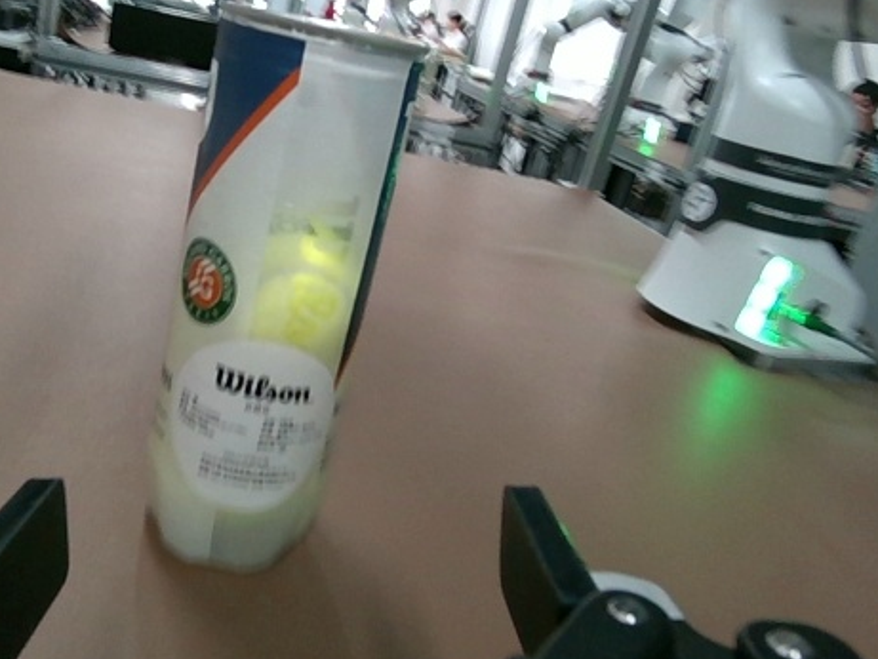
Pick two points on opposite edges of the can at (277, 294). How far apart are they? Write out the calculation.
Physical size: about 6.5 cm
Opposite edges: (181, 276), (363, 310)
Size in pixels = sqrt((363 - 181)^2 + (310 - 276)^2) = 185 px
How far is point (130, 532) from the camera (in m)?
0.304
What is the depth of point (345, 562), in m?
0.314
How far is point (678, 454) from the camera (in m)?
0.474
